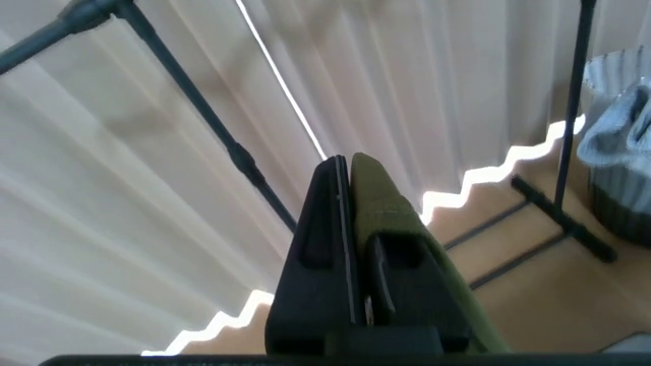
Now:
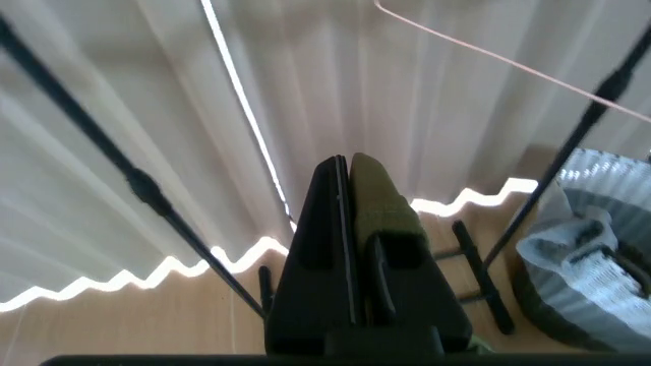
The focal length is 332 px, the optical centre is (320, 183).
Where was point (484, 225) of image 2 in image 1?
[541, 171]
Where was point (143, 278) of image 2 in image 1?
[235, 315]
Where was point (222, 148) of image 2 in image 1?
[281, 156]
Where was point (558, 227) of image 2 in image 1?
[608, 110]
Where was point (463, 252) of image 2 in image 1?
[530, 201]
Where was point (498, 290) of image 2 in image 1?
[582, 223]
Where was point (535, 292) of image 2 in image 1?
[619, 206]
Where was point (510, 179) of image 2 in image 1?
[550, 125]
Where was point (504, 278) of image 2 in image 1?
[582, 210]
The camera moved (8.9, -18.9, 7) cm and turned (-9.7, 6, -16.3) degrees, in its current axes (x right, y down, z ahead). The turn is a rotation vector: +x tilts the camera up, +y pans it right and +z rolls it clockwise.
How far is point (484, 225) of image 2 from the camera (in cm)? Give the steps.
Match in image 1: (541, 171)
Lens distortion: small
Corrected for the turn = (541, 171) rotated by (9.7, -6, 16.3) degrees = (498, 172)
Shift in y = 172 − 225 = -53 px
Pixels from centre = 172 − 183 = -11 px
Depth = (focal length × move down − pixels from centre × move ahead) / shift = (332 × (-18.9) − (-11) × 7) / (-53) = (-6274.8 − (-77)) / (-53) = -6197.8 / (-53) = 116.9 cm
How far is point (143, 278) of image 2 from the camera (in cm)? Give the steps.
Match in image 1: (235, 315)
Lens distortion: small
Corrected for the turn = (235, 315) rotated by (9.7, -6, 16.3) degrees = (176, 225)
Shift in y = 225 − 278 = -53 px
Pixels from centre = 225 − 183 = 42 px
Depth = (focal length × move down − pixels from centre × move ahead) / shift = (332 × (-18.9) − 42 × 7) / (-53) = (-6274.8 − 294) / (-53) = -6568.8 / (-53) = 123.9 cm
